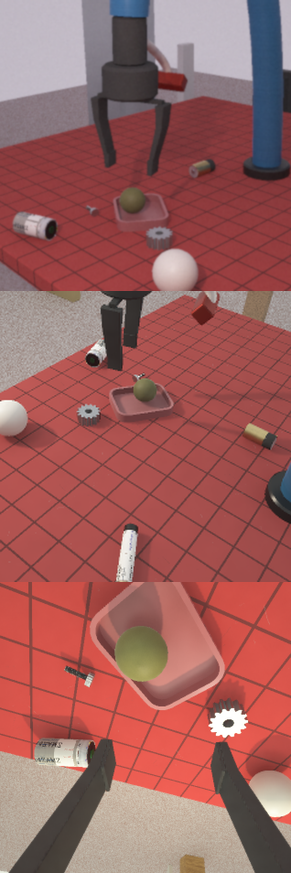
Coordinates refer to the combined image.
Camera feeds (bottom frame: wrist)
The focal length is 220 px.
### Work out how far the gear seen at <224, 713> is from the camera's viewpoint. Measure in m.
0.217 metres.

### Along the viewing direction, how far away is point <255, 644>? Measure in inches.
7.4 inches.

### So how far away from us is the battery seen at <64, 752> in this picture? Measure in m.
0.265 metres.

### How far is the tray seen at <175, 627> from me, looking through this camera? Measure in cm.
18.4 centimetres.

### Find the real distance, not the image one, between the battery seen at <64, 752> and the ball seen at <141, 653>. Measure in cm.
16.0 centimetres.

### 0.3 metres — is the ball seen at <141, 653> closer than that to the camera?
Yes.

